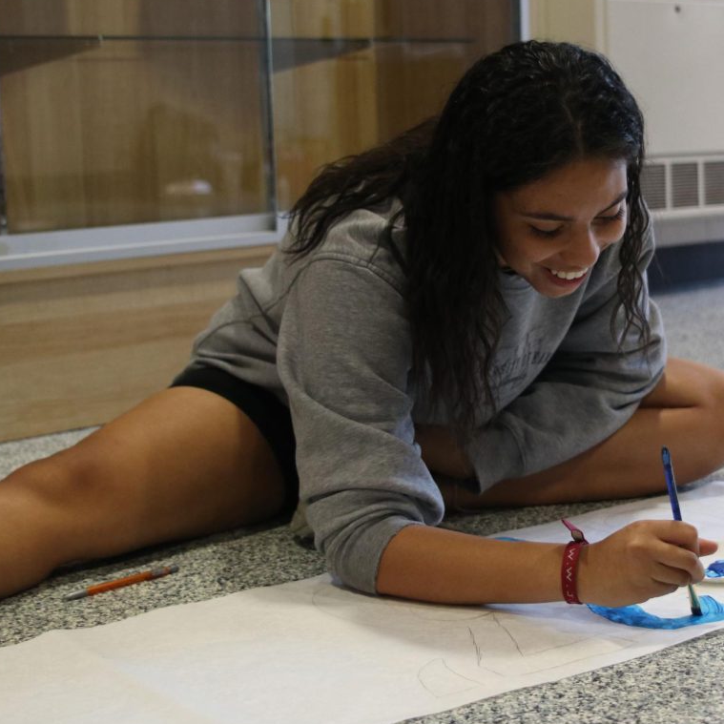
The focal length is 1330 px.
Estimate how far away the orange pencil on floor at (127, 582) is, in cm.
129.5
